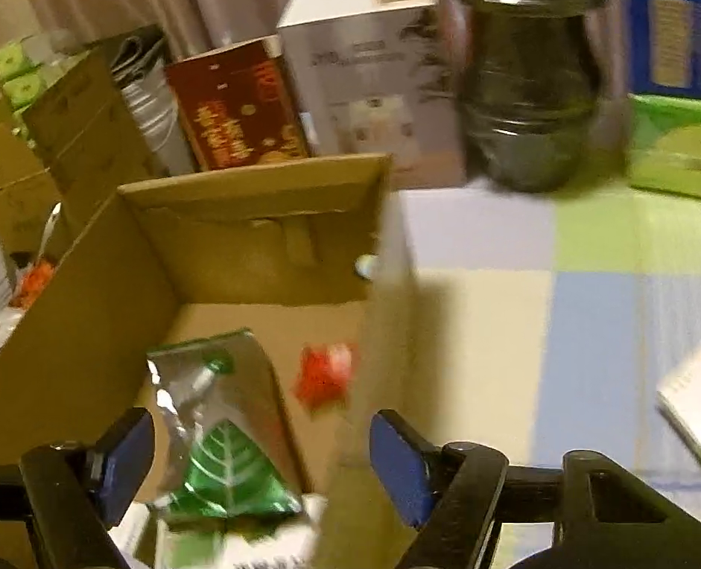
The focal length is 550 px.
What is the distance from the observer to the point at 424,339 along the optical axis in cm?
39.7

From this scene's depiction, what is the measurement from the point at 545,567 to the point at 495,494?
0.021 meters

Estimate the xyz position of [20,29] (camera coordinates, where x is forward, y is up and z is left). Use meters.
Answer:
(1.534, 0.899, 1.103)

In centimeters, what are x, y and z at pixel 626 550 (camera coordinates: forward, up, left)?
(6.2, -3.4, -3.8)

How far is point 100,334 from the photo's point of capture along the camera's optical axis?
36.8cm

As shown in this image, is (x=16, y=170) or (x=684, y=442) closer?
(x=684, y=442)

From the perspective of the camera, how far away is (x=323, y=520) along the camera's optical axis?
17.6 cm

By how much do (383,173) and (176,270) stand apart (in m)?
0.200

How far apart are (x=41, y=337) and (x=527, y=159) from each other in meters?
0.399

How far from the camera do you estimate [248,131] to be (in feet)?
1.676

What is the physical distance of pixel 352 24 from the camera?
1.376 ft

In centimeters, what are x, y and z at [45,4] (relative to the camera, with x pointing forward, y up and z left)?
(145.8, 93.5, 96.2)

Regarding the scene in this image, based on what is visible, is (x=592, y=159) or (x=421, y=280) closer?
(x=421, y=280)

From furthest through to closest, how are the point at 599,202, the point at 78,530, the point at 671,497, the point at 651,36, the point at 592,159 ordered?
1. the point at 592,159
2. the point at 599,202
3. the point at 651,36
4. the point at 671,497
5. the point at 78,530

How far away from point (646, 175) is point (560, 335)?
186 millimetres

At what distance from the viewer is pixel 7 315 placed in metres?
0.907

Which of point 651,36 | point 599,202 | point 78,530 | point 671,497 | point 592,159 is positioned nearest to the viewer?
point 78,530

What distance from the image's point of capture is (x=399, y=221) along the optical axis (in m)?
0.343

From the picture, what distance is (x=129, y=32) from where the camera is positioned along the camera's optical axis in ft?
4.666

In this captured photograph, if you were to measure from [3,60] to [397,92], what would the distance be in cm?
116.5

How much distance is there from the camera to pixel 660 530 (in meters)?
0.065

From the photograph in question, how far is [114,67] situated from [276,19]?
47.3 cm

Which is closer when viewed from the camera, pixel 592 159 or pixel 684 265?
pixel 684 265
